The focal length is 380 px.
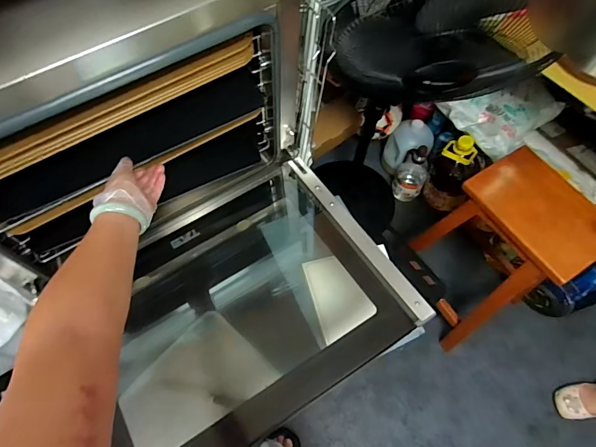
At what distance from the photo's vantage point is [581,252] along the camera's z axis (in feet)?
3.00

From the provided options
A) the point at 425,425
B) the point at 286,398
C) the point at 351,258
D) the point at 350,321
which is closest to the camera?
the point at 286,398

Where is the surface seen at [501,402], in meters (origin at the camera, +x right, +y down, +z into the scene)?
(0.684, 0.606, 1.343)

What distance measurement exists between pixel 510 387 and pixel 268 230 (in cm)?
102.3

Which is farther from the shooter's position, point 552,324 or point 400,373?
point 552,324

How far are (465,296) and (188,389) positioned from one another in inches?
44.24

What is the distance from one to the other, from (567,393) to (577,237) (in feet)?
2.30

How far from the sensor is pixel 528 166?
1013 mm

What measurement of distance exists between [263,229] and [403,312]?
489 millimetres

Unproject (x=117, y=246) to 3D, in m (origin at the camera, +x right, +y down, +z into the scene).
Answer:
(-0.192, 0.024, 0.393)

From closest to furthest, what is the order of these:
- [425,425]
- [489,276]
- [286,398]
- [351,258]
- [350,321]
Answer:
[286,398] < [351,258] < [350,321] < [425,425] < [489,276]

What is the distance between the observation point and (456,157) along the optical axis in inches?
53.41

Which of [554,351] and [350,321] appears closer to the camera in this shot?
[350,321]

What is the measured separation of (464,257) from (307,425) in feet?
2.83

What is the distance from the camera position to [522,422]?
1313 millimetres

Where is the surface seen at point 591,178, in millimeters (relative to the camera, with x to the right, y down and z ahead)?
(1023, -159, 1412)

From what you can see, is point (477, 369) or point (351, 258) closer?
point (351, 258)

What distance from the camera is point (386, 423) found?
4.111ft

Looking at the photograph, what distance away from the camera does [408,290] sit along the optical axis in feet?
2.27

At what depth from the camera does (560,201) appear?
0.97m

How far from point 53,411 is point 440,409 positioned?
52.98 inches

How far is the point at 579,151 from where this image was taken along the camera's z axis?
1409mm

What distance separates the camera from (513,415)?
4.346 feet
